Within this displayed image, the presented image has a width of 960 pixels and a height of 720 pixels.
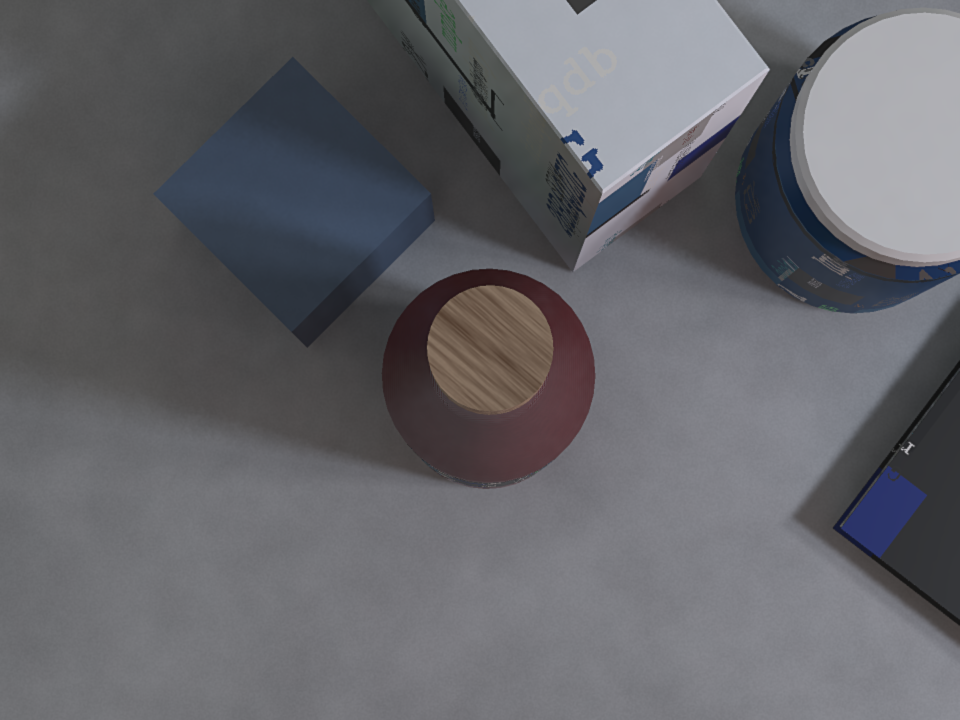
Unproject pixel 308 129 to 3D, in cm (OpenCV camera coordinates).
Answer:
(-5.5, -7.3, 68.5)

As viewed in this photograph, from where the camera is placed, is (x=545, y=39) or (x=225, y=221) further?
(x=225, y=221)

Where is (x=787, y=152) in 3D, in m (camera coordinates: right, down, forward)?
(0.091, -0.061, 0.636)

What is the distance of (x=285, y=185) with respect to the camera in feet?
2.243

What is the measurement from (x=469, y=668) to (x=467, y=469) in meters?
0.159

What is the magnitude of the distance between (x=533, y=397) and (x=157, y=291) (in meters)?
0.241

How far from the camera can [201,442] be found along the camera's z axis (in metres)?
0.740

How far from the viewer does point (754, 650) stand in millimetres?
735

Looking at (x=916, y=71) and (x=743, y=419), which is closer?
(x=916, y=71)

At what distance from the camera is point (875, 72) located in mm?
620

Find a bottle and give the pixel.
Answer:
[488, 377]

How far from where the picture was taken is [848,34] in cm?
62.2

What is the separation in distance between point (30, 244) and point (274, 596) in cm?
14.8

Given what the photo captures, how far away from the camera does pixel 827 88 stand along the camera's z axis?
62.0 centimetres

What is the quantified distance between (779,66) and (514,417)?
245 millimetres

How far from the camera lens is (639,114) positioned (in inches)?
22.30

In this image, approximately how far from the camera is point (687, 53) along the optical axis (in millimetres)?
568

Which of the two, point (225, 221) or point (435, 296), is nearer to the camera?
point (435, 296)
